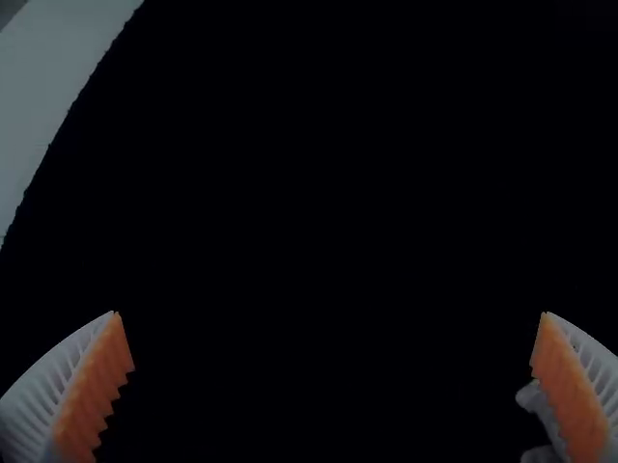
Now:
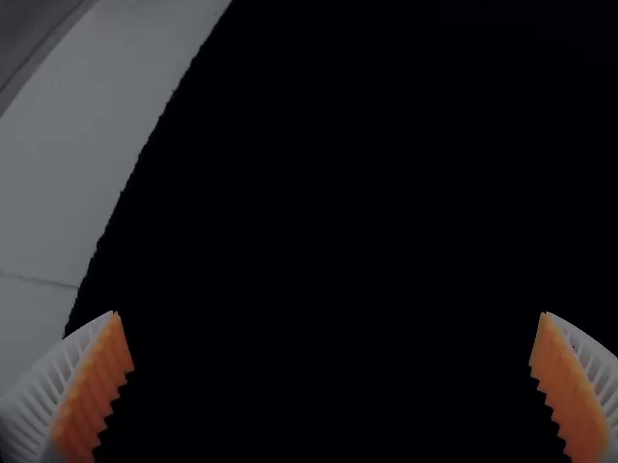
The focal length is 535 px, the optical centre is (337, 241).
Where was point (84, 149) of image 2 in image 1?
[25, 108]
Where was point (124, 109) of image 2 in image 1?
[64, 69]
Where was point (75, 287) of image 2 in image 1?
[6, 237]
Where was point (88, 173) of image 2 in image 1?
[26, 129]
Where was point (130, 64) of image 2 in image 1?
[75, 28]
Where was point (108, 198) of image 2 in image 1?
[42, 150]
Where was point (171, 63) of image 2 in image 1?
[112, 24]
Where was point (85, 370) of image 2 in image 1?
on the gripper
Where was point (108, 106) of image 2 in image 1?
[51, 68]
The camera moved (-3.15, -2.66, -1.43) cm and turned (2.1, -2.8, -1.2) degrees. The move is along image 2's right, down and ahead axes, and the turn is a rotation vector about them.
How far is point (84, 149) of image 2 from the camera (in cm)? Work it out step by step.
Match in image 1: (25, 108)
Lens distortion: too large to triangulate
Estimated depth ≈ 38.0 cm
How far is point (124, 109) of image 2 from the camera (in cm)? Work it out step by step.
Match in image 1: (64, 69)
Lens distortion: too large to triangulate
Estimated depth ≈ 41.0 cm
